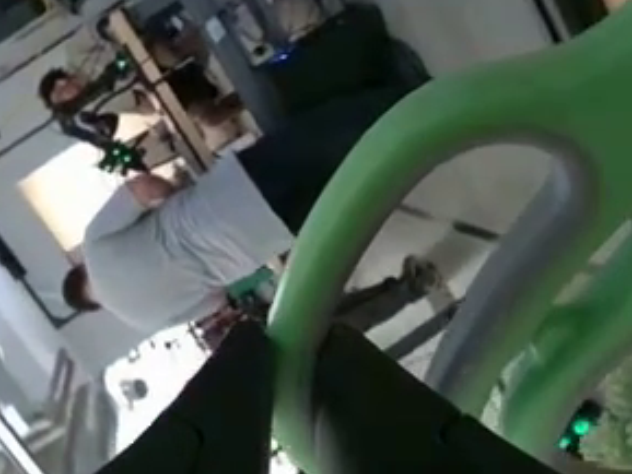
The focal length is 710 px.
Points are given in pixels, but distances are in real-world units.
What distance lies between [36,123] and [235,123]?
42.27 inches

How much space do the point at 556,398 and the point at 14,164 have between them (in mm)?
3607

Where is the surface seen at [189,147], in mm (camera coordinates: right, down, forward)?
(-557, -389, 3030)

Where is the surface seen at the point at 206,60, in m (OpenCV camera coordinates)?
(-0.469, -0.748, 2.953)

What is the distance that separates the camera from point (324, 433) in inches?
3.57

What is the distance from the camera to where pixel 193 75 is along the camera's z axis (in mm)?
2990

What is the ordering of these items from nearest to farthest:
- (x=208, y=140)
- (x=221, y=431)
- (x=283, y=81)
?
(x=221, y=431) < (x=283, y=81) < (x=208, y=140)

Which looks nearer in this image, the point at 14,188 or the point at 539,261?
the point at 539,261

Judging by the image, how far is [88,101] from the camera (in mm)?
3036

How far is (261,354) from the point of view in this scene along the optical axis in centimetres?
9.0

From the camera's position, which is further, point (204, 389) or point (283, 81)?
point (283, 81)

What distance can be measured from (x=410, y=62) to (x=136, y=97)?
1.174 meters

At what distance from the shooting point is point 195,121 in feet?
9.980

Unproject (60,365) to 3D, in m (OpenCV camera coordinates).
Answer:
(-1.345, 0.677, 3.577)

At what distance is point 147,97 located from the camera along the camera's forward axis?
9.975ft

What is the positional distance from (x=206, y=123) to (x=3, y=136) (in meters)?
1.103

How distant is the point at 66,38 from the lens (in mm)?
3208

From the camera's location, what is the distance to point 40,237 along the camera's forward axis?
3.439 m

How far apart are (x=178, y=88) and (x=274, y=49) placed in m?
0.441

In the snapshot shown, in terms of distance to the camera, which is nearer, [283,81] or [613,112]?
[613,112]

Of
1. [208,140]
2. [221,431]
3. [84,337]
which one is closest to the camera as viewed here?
[221,431]

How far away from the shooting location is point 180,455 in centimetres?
6.3

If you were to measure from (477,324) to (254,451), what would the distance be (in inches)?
1.95
